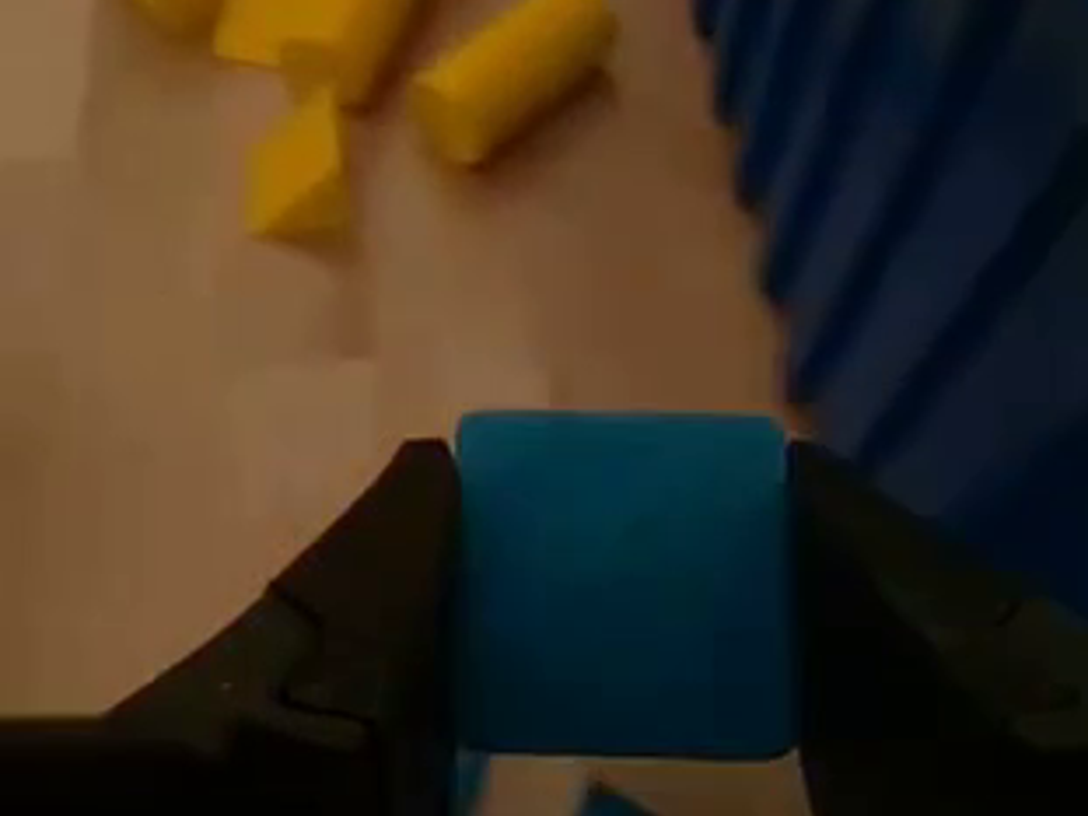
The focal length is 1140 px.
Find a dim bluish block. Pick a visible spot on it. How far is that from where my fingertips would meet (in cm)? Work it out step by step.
Where the fingertips would meet: pixel (606, 503), depth ~ 10.9 cm
Dim bluish block: pixel (624, 548), depth ~ 9.4 cm
Ahead = object depth - fingertip depth = 9.4 - 10.9 = -1.5 cm
Right of the fingertips ~ 0.0 cm
Down from the fingertips ~ 0.1 cm
Total distance = sqrt(ahead**2 + right**2 + down**2) = sqrt((-1.5)**2 + 0.0**2 + 0.1**2) = 1.5 cm
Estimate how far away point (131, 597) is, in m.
0.27
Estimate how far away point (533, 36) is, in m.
0.33
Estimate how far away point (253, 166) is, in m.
0.33
